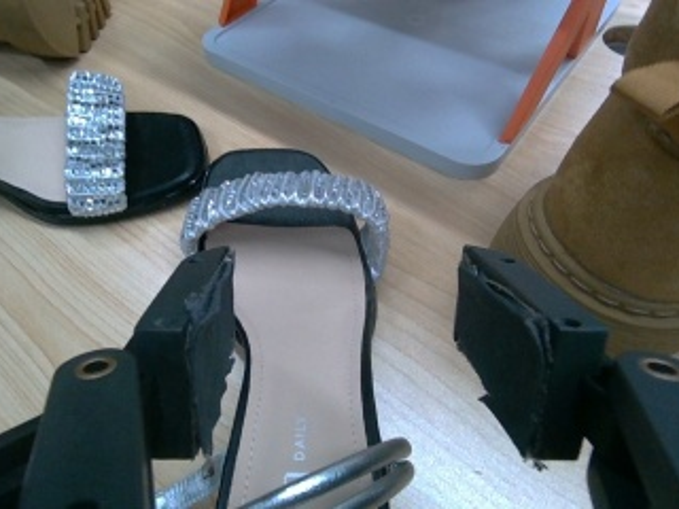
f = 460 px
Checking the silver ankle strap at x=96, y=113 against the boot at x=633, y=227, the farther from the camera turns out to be the silver ankle strap.
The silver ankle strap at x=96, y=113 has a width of 0.029 m.
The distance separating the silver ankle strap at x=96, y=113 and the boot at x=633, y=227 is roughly 0.257 m.
